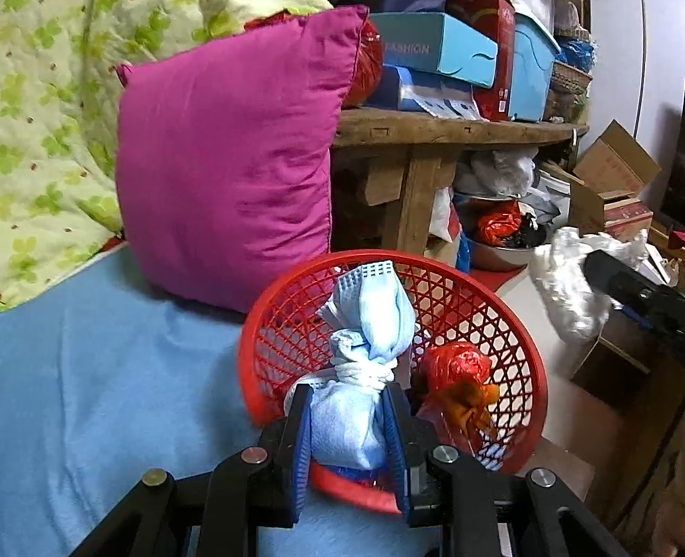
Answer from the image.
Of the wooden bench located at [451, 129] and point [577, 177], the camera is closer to the wooden bench located at [451, 129].
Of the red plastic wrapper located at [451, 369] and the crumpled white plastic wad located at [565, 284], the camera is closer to the crumpled white plastic wad.
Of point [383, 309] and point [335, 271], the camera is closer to point [383, 309].
